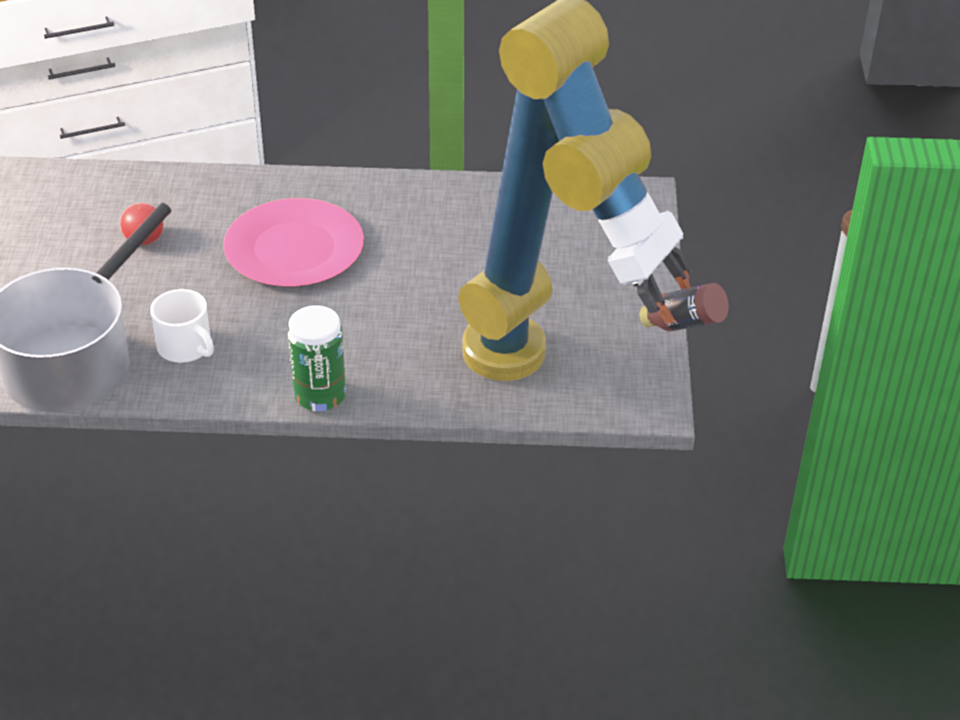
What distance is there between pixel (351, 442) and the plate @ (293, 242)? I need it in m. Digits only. 0.76
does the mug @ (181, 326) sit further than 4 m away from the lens No.
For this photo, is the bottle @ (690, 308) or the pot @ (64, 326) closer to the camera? bottle
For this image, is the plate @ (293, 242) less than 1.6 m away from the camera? No.
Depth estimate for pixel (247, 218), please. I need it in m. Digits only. 2.81
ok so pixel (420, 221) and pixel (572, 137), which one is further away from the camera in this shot pixel (420, 221)
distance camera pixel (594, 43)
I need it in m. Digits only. 2.14
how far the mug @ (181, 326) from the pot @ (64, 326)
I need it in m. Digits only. 0.23
